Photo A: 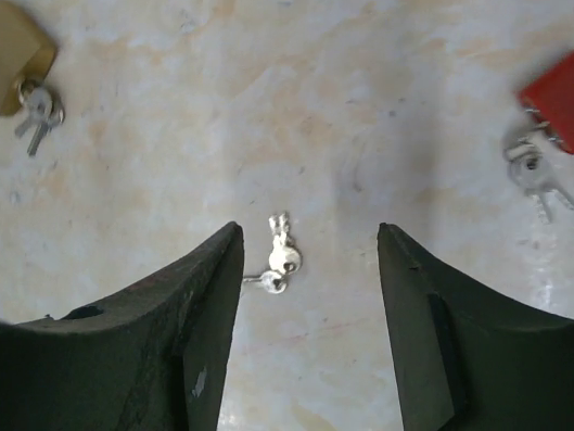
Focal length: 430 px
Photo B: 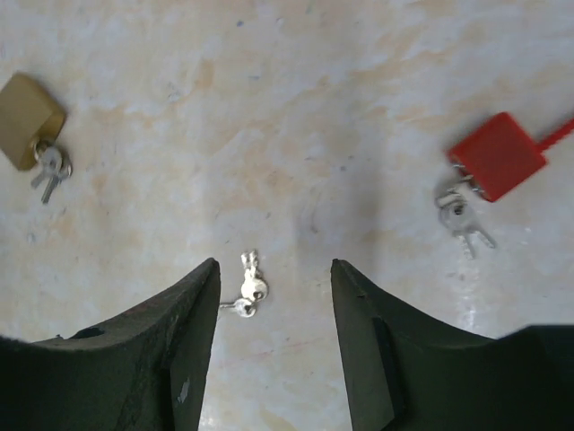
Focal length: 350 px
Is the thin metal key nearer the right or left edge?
right
